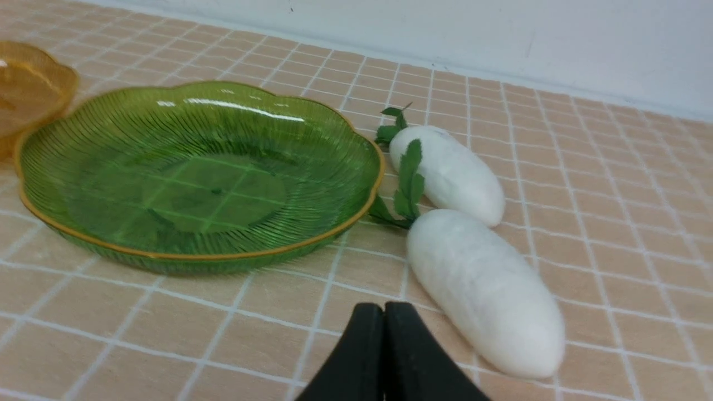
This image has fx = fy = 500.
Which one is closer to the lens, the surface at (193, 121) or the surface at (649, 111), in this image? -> surface at (193, 121)
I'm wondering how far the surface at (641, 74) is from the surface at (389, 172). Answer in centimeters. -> 48.1
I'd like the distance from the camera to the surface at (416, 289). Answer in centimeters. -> 33.7
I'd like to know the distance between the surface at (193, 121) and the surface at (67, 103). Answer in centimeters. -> 9.9
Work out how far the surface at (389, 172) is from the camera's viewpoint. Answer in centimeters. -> 46.3
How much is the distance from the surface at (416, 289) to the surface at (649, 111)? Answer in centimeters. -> 58.6
